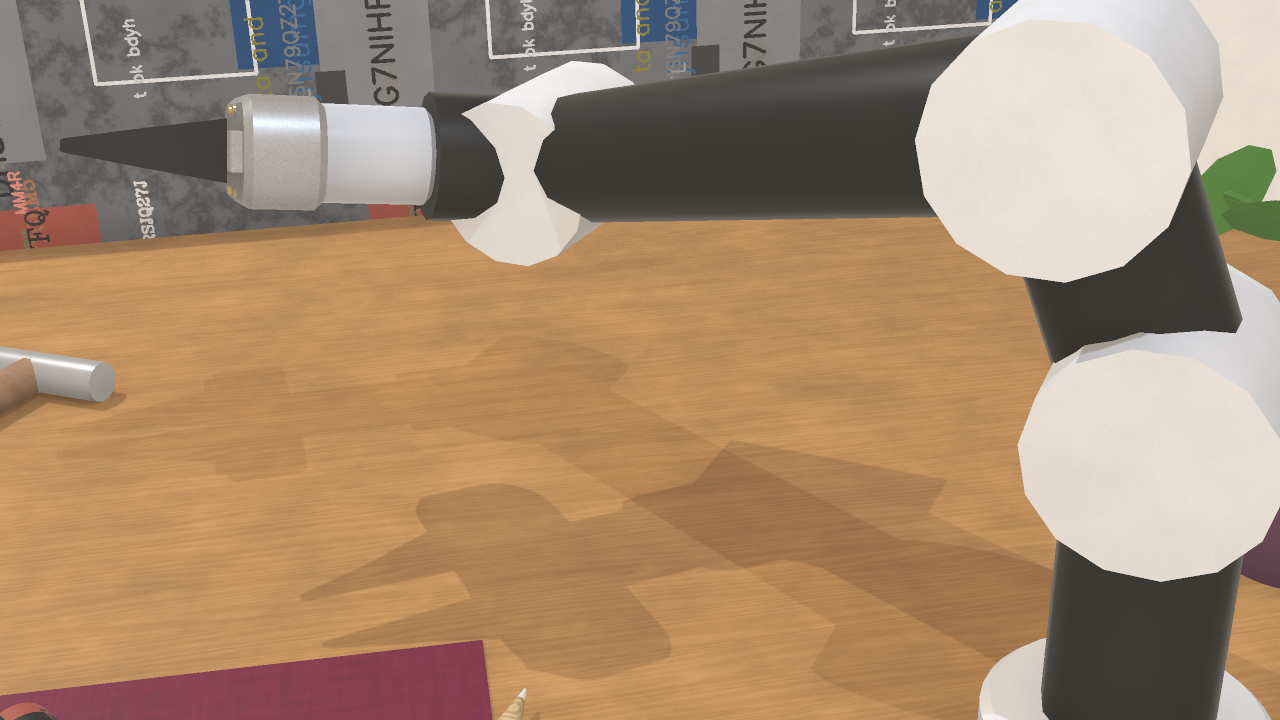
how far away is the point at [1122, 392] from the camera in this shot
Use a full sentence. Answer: The point at [1122, 392] lies at roughly 53.1 centimeters from the camera.
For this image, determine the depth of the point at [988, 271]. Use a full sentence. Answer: The point at [988, 271] is at a depth of 118.9 centimeters.
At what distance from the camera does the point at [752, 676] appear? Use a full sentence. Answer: Judging by eye, the point at [752, 676] is 72.0 centimeters from the camera.
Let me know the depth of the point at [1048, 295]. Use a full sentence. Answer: The estimated depth of the point at [1048, 295] from the camera is 55.2 centimeters.
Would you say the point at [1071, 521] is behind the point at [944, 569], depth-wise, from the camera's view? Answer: nope
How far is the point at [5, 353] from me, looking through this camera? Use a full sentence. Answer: The point at [5, 353] appears at a camera distance of 102.3 centimeters.
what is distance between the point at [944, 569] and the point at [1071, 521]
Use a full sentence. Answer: As the crow flies, the point at [944, 569] to the point at [1071, 521] is 24.8 centimeters.
